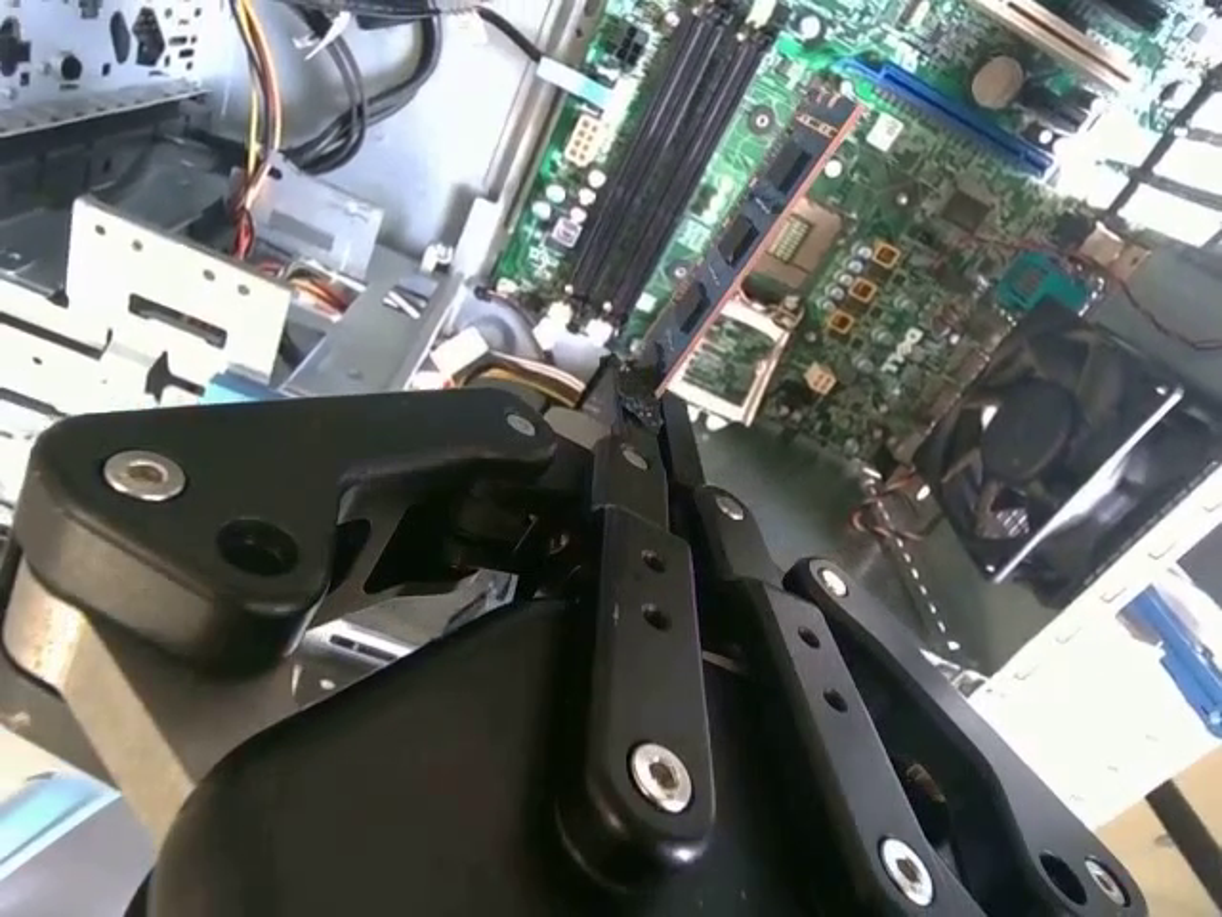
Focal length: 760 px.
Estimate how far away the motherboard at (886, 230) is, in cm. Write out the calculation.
Real size: about 26.7 cm
Endpoints: (512, 230), (1110, 230)
Size in pixels = 1110 - 512 = 598 px
Distance = focal length * real size / size in pixels = 760 * 26.7 / 598 = 33.9 cm
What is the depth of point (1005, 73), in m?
0.312
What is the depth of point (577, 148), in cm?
32.4
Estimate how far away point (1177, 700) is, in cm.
54.1
